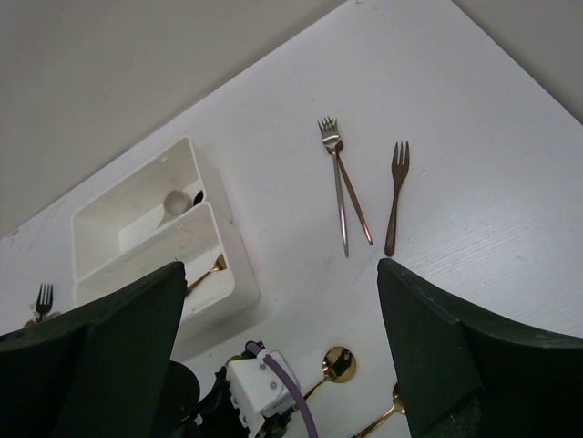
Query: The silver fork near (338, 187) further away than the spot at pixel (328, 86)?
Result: nope
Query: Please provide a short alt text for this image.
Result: Assorted metallic cutlery on a white tabletop beside a white divided container, viewed from a robotic gripper.
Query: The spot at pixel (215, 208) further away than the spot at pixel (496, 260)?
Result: yep
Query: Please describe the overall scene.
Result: Several pieces of cutlery, including forks and gold-coloured spoons, are scattered on a white surface. To the left is a white container with two compartments holding a few items. Dark gripper fingers and a white device with a purple cable are visible at the bottom of the view.
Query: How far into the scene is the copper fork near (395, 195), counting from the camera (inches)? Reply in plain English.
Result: The copper fork near (395, 195) sits about 19.0 inches away.
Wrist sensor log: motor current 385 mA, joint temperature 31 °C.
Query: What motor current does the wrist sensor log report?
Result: The reported motor current is 385 mA.
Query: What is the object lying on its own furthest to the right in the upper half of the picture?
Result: A copper-coloured fork.
